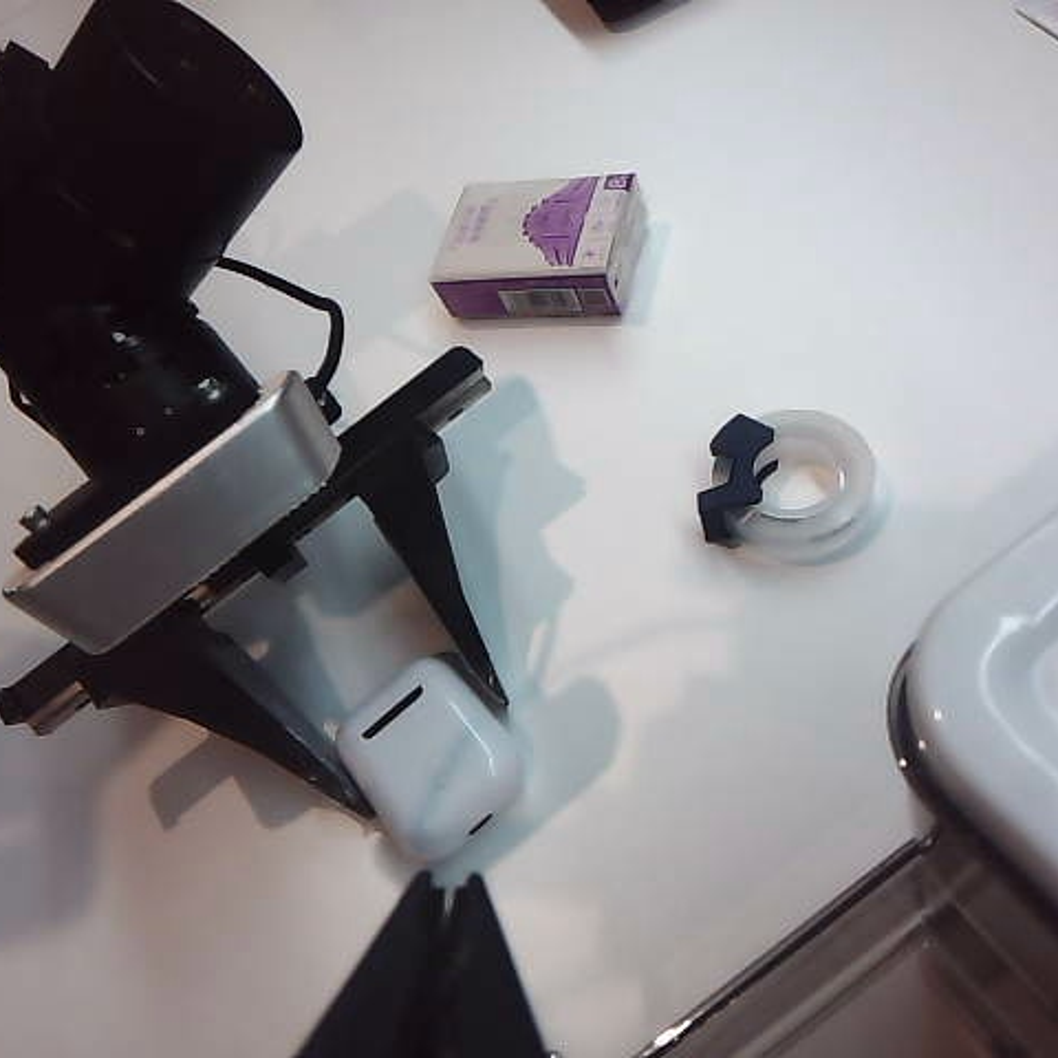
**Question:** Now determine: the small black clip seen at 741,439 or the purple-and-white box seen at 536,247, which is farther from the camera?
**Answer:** The purple-and-white box.

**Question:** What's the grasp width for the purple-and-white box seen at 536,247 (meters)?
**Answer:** 0.055 meters.

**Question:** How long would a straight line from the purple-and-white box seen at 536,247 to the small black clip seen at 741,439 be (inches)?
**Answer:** 4.7 inches.

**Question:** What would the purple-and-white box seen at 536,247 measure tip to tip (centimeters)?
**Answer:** 7.9 centimeters.

